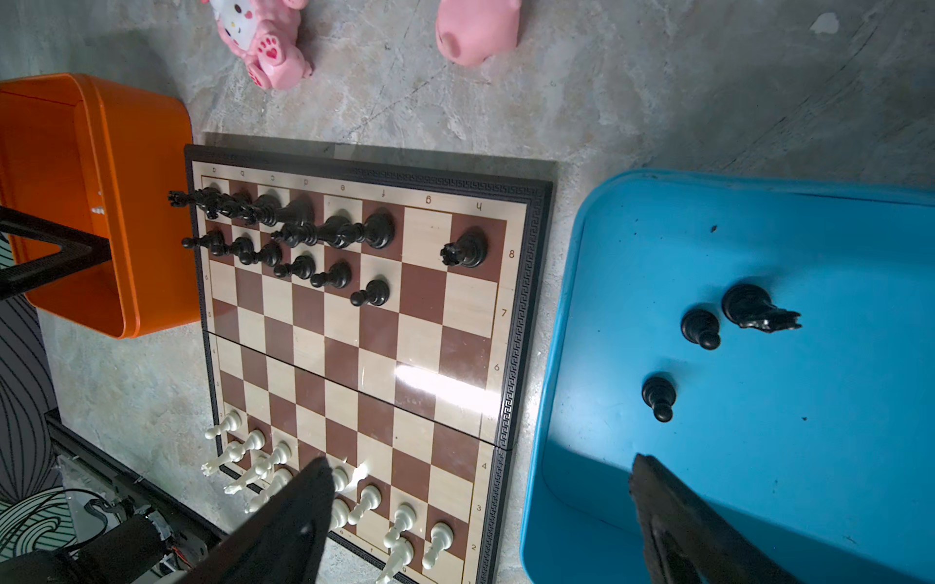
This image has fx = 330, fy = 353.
Between the blue tray at 810,228 and the knight, the object the gripper's fingertips would have to travel farther to reach is the blue tray.
Horizontally, the gripper falls on this side of the orange tray at 127,202 in the photo: right
The sideways direction that takes the gripper away from the board at 354,354 is right.
best vertical move in the frame to get closer to the orange tray at 127,202: up
Pushing the knight to the orange tray at 127,202 moves it, in depth from the camera, farther
With the board at 354,354 as reference, camera depth of the blue tray at 810,228: closer.
For the blue tray at 810,228 versus the board at 354,354 in the camera frame, the vertical direction is up.
